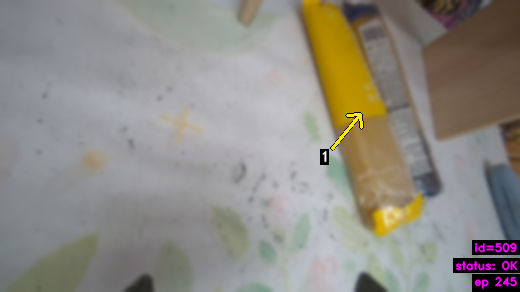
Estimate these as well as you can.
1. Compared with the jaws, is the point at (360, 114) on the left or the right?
Right
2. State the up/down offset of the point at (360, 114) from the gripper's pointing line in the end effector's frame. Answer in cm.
Up 3.7 centimeters
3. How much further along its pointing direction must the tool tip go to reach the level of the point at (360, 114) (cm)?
~16.9 centimeters
